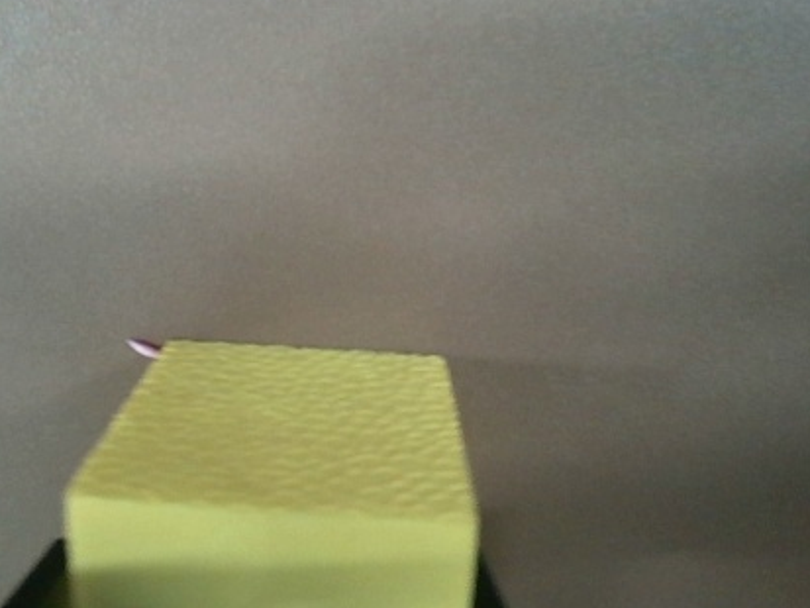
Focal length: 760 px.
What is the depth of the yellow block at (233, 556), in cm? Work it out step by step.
True size ≈ 5.6 cm
Opposite edges: (69, 556), (475, 556)
Size in the image = 475 − 69 = 406 px
Depth = focal length × true size ÷ size in the image = 760 × 5.6 ÷ 406 = 10.5 cm
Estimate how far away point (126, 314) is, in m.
0.162
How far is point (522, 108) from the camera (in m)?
0.141
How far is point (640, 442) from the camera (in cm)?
16.2
